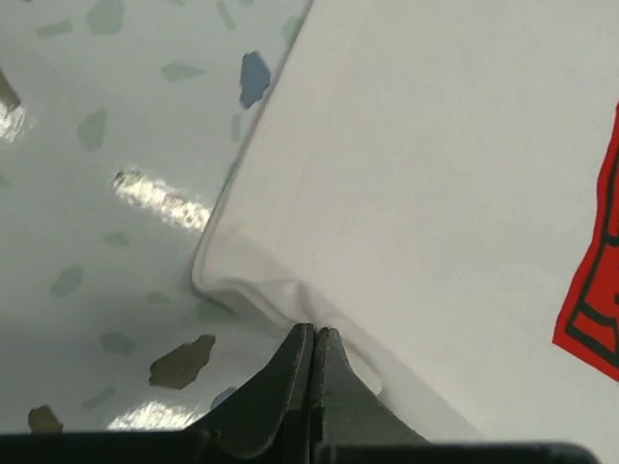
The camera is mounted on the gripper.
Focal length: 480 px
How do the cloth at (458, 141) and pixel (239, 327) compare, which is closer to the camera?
pixel (239, 327)

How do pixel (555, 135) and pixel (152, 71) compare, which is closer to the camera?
pixel (152, 71)

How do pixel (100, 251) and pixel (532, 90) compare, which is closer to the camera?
pixel (100, 251)

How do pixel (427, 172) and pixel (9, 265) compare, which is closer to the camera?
pixel (9, 265)

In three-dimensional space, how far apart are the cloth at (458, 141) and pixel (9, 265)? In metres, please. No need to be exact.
0.19

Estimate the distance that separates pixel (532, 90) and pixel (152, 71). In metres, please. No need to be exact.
0.20

